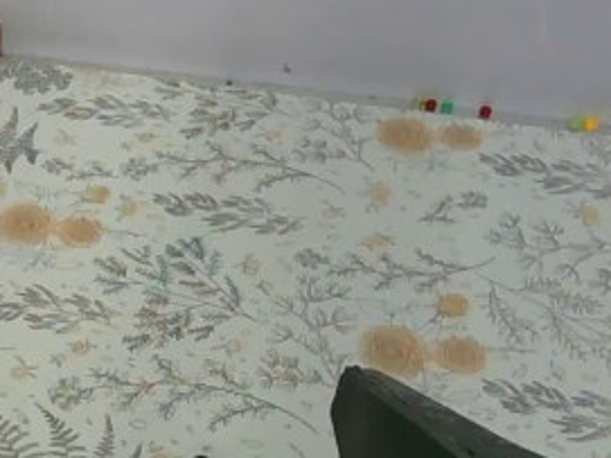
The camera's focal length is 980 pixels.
Query: How much distance separates the camera from pixel (472,43)? No need to be exact. Tell me briefly.
Result: Maybe 0.78 m.
Query: Estimate how far from the lens pixel (156,371) is. No need to be exact. Answer in a sentence.
Result: It's about 0.60 m away.
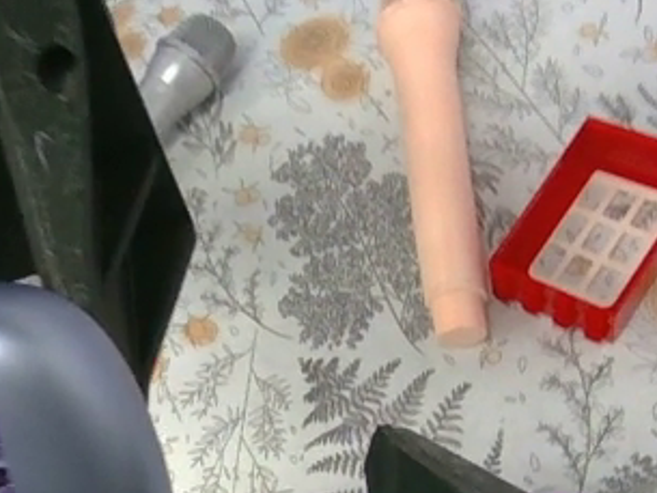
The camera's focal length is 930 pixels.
Query: How much distance separates the camera from pixel (589,231)? No need to be exact. Tell me briefly.
Result: Maybe 0.53 m.
Query: Estimate how far from the lens pixel (136,5) is. No need to be exact. Answer in a sentence.
Result: It's about 0.70 m away.
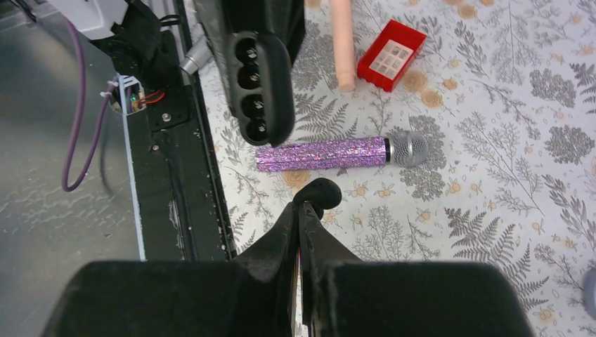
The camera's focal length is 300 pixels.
Query: How much distance separates the camera from pixel (166,14)? No need to be exact. Tell me briefly.
Result: Maybe 0.59 m.
Query: Estimate how far from the lens pixel (570,226) is. No need to be exact. Answer in a sentence.
Result: It's about 0.39 m away.
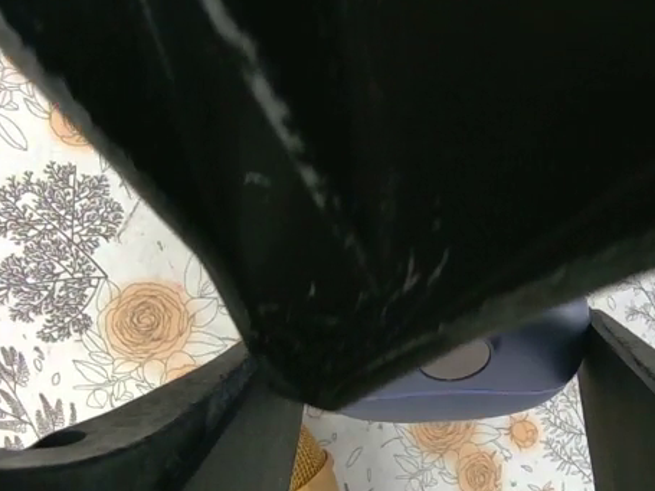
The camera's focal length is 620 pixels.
Query: How much distance separates the camera from pixel (444,409)? No need to be exact. Tell me briefly.
Result: Maybe 0.13 m.
Query: Estimate how far from the lens pixel (301,269) is. No need to be exact. Answer in a sentence.
Result: It's about 0.07 m away.
